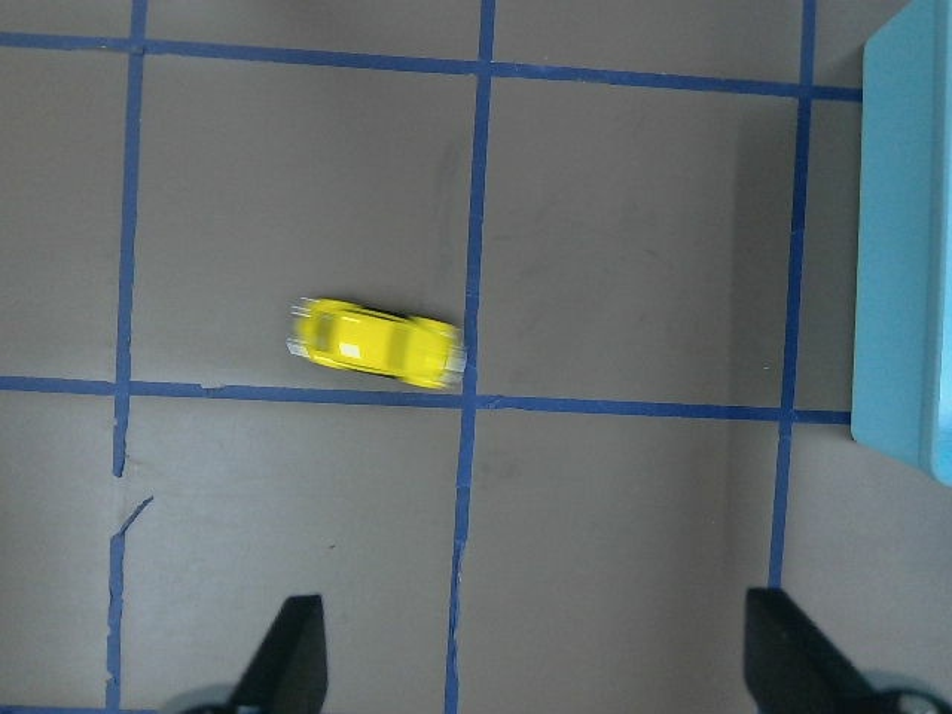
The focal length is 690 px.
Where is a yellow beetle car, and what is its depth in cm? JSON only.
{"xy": [414, 350], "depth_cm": 48.0}
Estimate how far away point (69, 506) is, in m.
0.49
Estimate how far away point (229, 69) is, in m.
0.48
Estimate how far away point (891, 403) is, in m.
0.46
